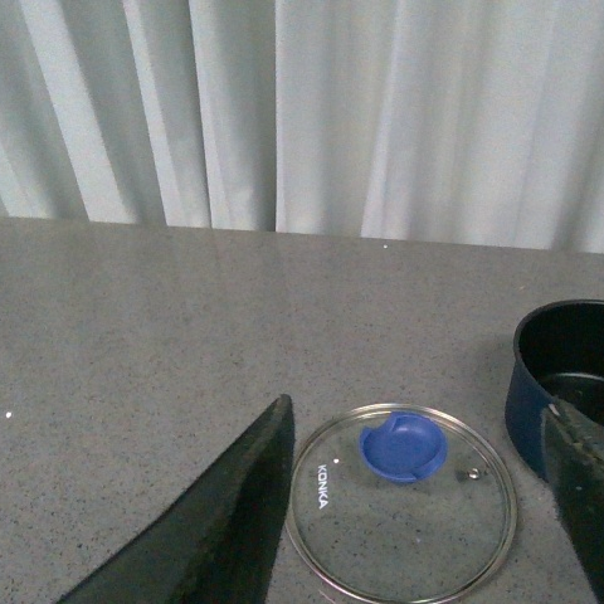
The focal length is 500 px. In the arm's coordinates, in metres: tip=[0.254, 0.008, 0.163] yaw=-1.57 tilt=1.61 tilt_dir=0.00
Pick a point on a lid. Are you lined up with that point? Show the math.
Lid: pixel (403, 497)
Spot straight below the gripper: below the image
Error right in the image ≈ 0.023 m
Error up in the image ≈ 0.176 m
Image right, in the arm's axes = (cos(yaw), sin(yaw)) = (cos(-1.57), sin(-1.57)) = (0.001, -1.000)
Image up, in the arm's axes = (-sin(yaw), cos(yaw)) = (1.000, 0.001)
Move = error right * image right + error up * image up = 0.023 * (0.001, -1.000) + 0.176 * (1.000, 0.001) = (0.176, -0.023) m
New position = tip + move = (0.254, 0.008) + (0.176, -0.023) = (0.430, -0.015) m
Distance to move = sqrt(0.176^2 + (-0.023)^2) = 0.177 m
Lined up (within 0.02 m)? 0.177 >= 0.02, so no
